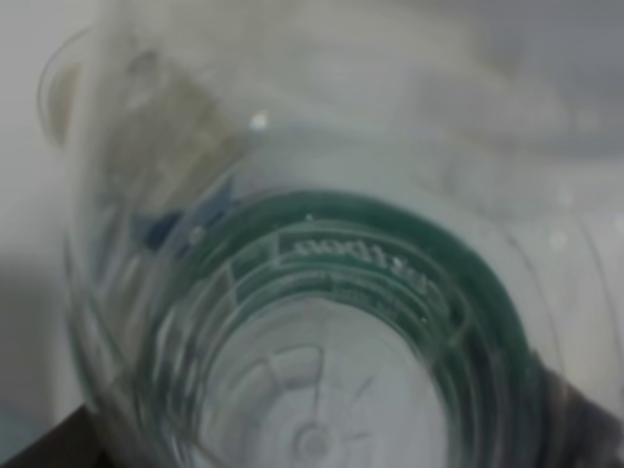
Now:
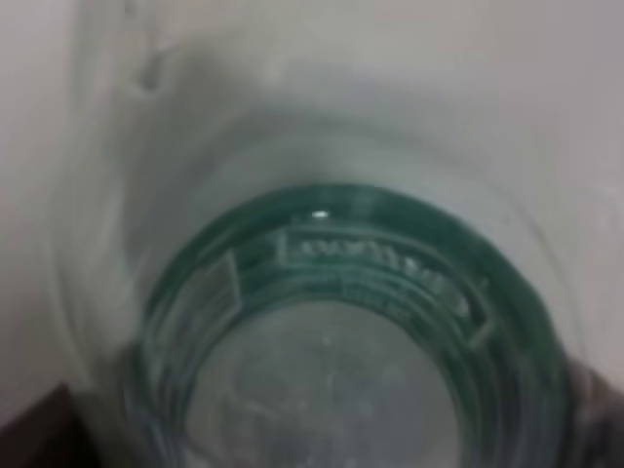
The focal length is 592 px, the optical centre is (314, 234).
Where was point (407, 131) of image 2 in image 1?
out of view
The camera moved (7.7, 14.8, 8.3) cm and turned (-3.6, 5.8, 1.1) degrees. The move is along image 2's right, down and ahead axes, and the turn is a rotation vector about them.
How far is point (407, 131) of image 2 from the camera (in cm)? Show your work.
Same point in image 1: out of view, so can't triangulate
Depth ≈ 24.1 cm
